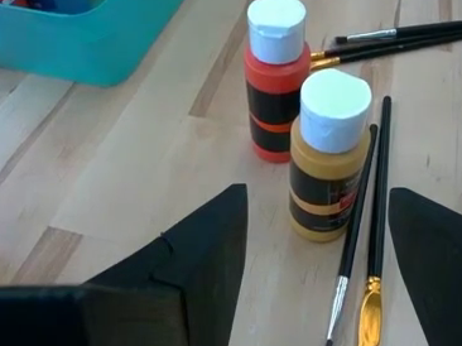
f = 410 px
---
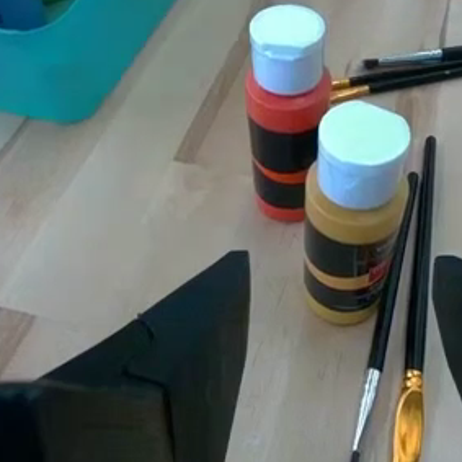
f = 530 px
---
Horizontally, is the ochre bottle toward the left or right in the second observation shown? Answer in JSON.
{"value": "right"}
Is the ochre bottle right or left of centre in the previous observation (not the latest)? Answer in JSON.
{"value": "right"}
